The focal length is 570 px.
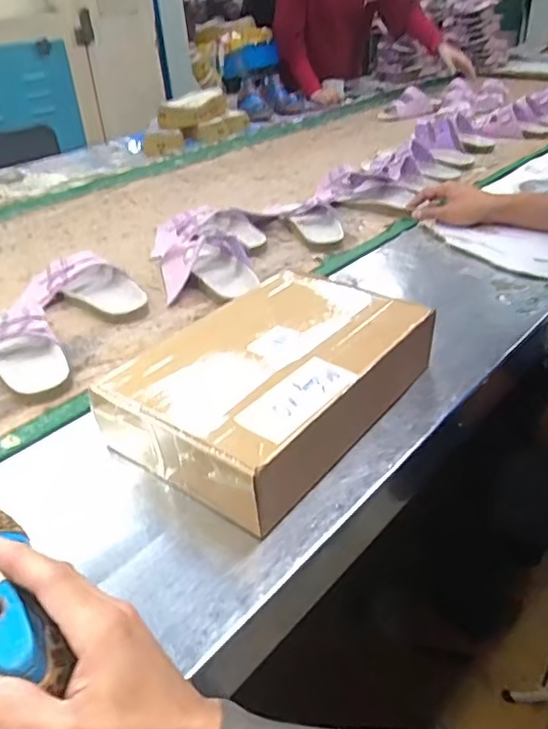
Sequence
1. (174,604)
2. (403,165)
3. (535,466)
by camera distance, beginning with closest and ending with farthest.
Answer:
(174,604), (535,466), (403,165)

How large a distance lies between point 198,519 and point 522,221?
2.390 ft

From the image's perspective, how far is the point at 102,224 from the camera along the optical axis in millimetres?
1120

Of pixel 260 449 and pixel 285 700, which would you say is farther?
pixel 285 700

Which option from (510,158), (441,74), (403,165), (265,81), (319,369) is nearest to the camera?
(319,369)

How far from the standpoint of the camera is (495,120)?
160.4 cm

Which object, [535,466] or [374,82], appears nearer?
[535,466]

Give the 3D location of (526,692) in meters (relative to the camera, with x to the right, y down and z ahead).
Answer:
(0.455, 0.591, 1.018)

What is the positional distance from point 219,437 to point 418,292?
0.476 m

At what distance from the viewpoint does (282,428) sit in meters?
0.456

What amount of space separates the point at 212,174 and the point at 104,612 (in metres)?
1.254

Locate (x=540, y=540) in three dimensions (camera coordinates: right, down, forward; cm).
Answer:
(38.7, 25.6, 82.2)

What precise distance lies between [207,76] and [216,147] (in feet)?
2.455

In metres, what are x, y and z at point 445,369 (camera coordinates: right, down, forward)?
(0.197, 0.006, 0.649)

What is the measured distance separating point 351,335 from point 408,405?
98 millimetres

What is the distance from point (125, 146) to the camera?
5.573 feet

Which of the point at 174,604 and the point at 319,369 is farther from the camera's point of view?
the point at 319,369

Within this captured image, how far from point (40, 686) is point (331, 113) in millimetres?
2144

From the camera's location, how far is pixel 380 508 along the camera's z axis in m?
0.769

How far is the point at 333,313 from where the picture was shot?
1.987 ft

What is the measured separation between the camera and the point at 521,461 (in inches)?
31.62

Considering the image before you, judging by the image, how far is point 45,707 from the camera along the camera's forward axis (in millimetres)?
273

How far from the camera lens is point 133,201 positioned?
1256 mm
